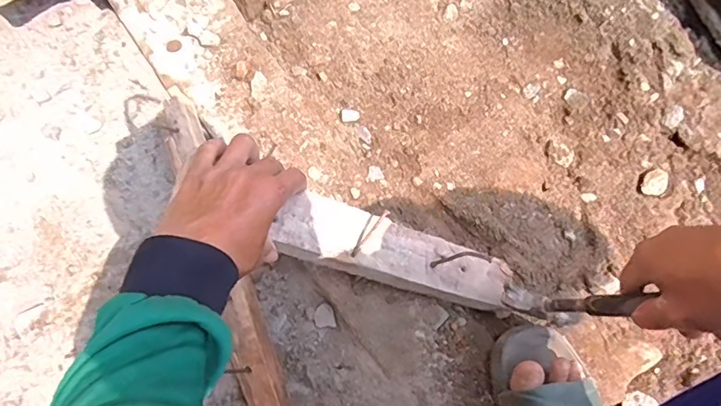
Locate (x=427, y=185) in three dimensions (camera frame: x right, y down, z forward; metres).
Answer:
(0.086, -0.022, 0.633)

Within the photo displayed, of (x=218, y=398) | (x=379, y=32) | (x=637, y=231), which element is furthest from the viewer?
(x=379, y=32)

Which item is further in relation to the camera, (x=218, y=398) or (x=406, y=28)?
(x=406, y=28)

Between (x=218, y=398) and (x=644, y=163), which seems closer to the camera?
(x=218, y=398)

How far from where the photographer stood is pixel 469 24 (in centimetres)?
71.3

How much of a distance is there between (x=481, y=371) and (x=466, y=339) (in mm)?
39

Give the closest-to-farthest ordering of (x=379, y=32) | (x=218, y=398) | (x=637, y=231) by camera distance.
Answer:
(x=218, y=398) < (x=637, y=231) < (x=379, y=32)

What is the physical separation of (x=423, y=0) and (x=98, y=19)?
45.8cm

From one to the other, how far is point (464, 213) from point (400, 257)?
13.9 cm

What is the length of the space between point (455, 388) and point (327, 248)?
23.2 cm

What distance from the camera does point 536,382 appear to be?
1.642 ft

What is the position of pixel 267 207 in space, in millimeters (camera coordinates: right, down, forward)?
(-70, 3, 371)

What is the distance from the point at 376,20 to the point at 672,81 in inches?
16.15

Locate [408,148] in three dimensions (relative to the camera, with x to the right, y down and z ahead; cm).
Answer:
(6.2, -7.1, 64.5)

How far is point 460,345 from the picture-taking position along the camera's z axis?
570 millimetres

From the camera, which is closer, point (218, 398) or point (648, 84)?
point (218, 398)

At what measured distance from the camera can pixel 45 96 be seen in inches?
26.52

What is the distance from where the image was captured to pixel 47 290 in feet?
1.90

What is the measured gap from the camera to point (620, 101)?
2.160 feet

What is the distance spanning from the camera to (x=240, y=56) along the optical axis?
65.5 centimetres

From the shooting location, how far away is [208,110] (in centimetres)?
62.3

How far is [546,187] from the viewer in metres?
0.64

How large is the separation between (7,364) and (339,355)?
36.6 centimetres
